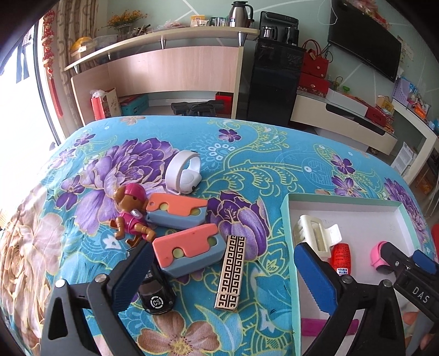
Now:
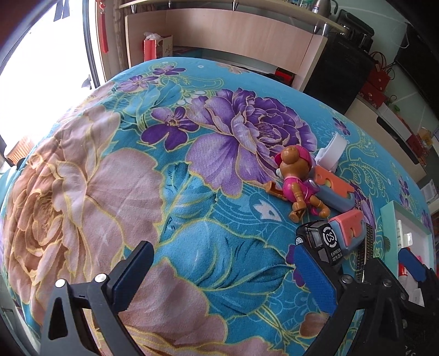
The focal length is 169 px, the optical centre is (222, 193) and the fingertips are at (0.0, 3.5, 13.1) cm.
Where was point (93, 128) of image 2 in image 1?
[34, 202]
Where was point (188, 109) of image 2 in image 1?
[82, 176]
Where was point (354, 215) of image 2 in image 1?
[191, 233]
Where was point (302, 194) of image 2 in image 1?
[123, 225]
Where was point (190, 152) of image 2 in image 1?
[77, 209]
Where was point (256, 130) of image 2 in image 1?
[123, 177]
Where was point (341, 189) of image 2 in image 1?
[181, 208]
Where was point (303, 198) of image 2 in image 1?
[125, 228]
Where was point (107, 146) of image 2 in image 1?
[41, 212]
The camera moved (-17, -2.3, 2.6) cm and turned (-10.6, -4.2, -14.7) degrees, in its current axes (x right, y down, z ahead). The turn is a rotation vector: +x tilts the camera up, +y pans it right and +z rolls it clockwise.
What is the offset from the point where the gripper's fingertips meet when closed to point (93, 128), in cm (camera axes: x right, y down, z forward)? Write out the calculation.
Same point in image 1: (34, 202)
Lens distortion: too large to triangulate
Estimated depth ≈ 15.5 cm
Right of the camera ≈ -16.4 cm
Down from the camera ≈ -8.2 cm
Offset = (right, down, depth) − fingertips = (-16.4, -8.2, 15.5) − (0.0, 3.5, 13.1) = (-16.4, -11.7, 2.4) cm
Between the fingers? no
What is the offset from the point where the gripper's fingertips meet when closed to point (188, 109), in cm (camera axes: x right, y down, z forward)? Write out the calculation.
Same point in image 1: (82, 176)
Lens distortion: too large to triangulate
Estimated depth ≈ 20.1 cm
Right of the camera ≈ -4.6 cm
Down from the camera ≈ -11.1 cm
Offset = (right, down, depth) − fingertips = (-4.6, -11.1, 20.1) − (0.0, 3.5, 13.1) = (-4.6, -14.6, 7.0) cm
Between the fingers? no
